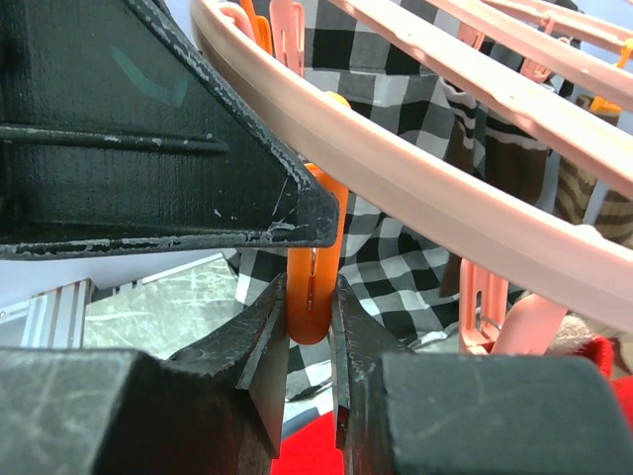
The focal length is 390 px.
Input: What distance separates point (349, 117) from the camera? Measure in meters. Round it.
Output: In this image, the depth of point (349, 117) is roughly 0.08 meters.
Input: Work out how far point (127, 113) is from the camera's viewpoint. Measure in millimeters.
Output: In this image, the depth of point (127, 113) is roughly 83 millimeters.
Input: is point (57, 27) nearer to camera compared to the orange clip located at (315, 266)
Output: yes
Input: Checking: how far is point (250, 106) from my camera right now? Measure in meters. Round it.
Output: Point (250, 106) appears at a camera distance of 0.10 meters.
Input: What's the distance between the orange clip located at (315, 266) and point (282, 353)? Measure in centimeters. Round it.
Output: The direct distance between the orange clip located at (315, 266) and point (282, 353) works out to 3 centimeters.
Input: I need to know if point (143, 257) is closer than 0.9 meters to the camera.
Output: yes
